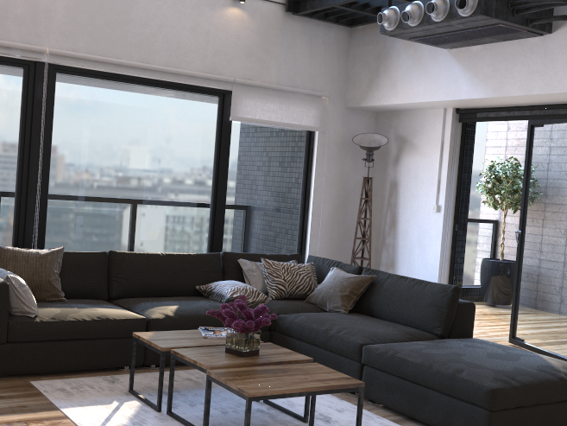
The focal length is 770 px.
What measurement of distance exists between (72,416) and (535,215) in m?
4.61

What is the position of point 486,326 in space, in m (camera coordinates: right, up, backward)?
(2.12, -1.18, -8.10)

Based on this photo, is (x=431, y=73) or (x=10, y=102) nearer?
(x=10, y=102)

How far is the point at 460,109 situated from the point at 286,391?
3.95 m

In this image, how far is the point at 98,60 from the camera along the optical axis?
19.2 ft

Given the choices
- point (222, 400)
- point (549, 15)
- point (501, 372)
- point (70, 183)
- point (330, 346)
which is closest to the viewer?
point (501, 372)

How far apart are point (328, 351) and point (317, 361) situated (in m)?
0.12

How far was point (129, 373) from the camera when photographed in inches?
191

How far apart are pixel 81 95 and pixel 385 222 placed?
10.1ft

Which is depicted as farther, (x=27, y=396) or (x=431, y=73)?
(x=431, y=73)

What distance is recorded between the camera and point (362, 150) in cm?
743

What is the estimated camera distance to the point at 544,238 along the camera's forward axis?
679cm

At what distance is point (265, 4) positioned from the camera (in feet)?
22.0

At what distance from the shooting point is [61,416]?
3.90 m

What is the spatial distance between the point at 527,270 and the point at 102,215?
379 cm

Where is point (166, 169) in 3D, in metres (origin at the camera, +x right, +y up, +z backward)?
(-0.98, 0.36, -6.36)

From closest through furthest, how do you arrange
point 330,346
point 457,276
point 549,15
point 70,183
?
1. point 330,346
2. point 549,15
3. point 70,183
4. point 457,276

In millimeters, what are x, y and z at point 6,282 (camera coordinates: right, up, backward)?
(-1620, -409, -4418)

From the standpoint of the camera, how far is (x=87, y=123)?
5.95 meters

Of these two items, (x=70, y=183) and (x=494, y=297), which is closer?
(x=70, y=183)

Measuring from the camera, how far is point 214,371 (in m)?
3.67

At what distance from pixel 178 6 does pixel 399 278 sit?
2.82 metres

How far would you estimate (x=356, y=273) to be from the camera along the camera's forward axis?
5.93m
